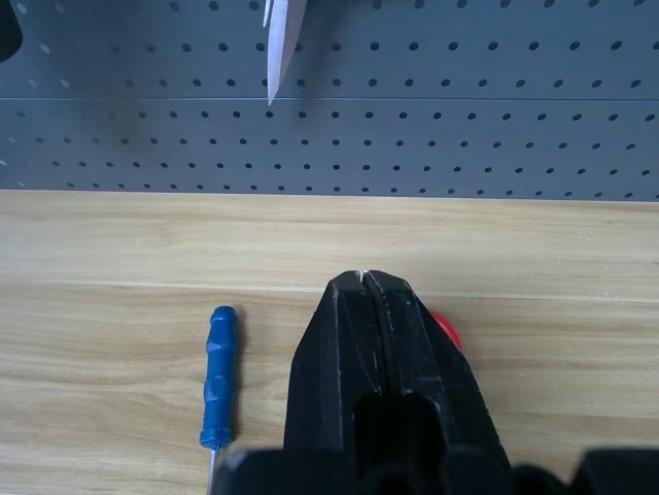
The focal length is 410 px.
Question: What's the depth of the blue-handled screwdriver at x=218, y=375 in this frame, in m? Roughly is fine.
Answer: Roughly 0.23m from the viewpoint.

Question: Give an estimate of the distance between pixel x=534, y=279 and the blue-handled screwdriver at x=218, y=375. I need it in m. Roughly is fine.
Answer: Around 0.22m.

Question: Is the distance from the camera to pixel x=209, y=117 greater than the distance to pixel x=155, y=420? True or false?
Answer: true

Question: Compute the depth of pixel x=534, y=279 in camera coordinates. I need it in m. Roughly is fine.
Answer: Depth: 0.29m.

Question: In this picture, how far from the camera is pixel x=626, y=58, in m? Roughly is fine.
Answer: About 0.24m.

